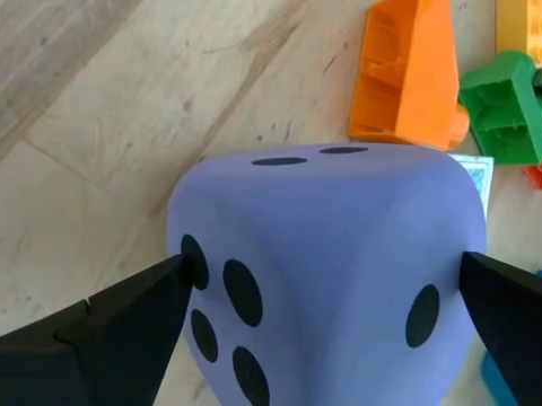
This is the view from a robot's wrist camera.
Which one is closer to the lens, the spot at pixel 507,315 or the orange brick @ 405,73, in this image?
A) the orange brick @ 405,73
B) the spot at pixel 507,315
B
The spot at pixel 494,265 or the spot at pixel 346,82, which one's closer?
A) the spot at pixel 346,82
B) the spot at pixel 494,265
B
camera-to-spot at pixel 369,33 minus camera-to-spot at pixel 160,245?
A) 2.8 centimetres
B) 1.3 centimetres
A
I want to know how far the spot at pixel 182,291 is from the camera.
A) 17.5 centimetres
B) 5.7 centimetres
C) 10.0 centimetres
C
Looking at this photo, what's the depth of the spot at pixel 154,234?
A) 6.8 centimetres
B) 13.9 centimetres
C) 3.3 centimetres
B
